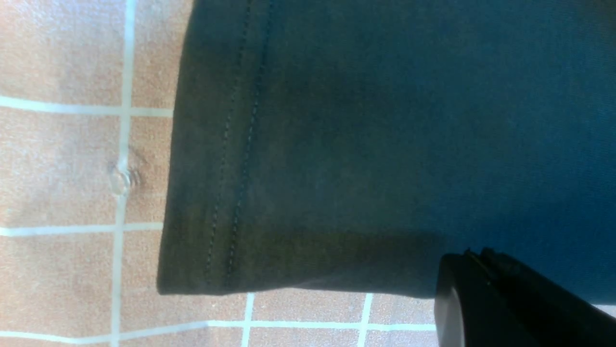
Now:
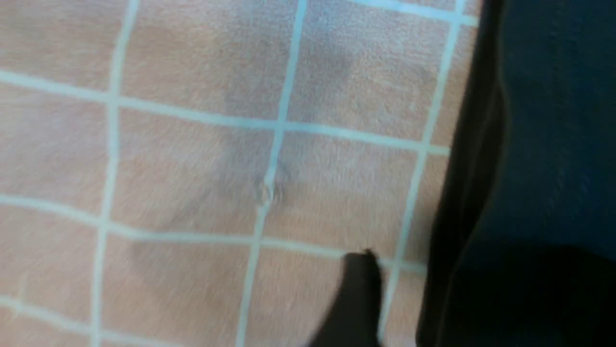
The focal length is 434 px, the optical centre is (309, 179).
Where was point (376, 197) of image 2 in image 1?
hidden
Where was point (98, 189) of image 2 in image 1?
out of view
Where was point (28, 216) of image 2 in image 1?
out of view
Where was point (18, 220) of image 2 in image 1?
out of view
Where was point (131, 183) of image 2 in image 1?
out of view
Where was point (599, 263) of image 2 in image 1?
on the gripper
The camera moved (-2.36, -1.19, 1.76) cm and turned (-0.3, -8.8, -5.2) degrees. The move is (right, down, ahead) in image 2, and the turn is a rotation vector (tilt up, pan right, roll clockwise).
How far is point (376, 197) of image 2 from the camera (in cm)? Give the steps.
In image 1: hidden, so can't triangulate
Depth ≈ 13.8 cm
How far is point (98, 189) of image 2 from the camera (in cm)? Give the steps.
In image 1: out of view, so can't triangulate
Depth ≈ 14.0 cm
